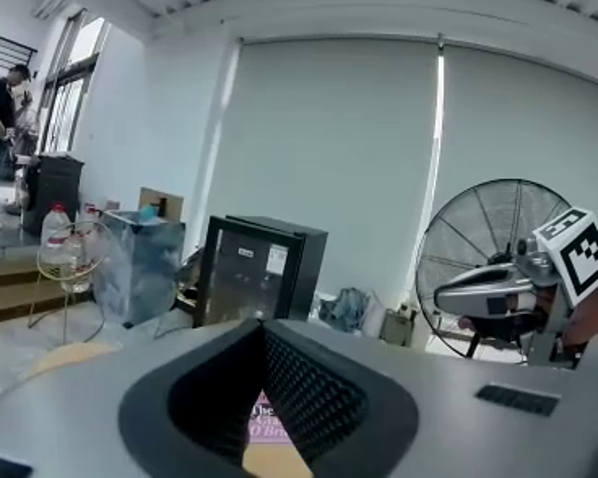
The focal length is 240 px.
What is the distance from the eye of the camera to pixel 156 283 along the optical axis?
1.768 meters

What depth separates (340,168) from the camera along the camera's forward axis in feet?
5.755

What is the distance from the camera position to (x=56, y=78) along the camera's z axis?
9.933 ft

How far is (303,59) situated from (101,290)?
2.558 metres

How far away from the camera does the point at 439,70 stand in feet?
4.770

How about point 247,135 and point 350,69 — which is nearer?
point 350,69

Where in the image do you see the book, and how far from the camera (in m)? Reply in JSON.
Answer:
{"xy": [267, 418], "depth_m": 0.736}

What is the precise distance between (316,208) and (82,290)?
2.065 meters

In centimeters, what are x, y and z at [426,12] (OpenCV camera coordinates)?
(99.1, -156.5, 123.0)

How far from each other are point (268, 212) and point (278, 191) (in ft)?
0.622

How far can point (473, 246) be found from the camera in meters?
0.972

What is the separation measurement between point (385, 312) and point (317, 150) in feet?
4.088

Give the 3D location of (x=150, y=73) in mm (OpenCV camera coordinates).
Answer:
(-1574, -1735, 1943)

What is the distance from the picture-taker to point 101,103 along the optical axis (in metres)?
2.225

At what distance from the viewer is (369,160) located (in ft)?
5.547

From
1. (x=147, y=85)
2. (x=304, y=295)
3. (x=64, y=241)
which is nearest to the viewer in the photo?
(x=304, y=295)

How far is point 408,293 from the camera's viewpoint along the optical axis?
171.7cm

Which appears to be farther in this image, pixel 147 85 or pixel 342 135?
pixel 147 85
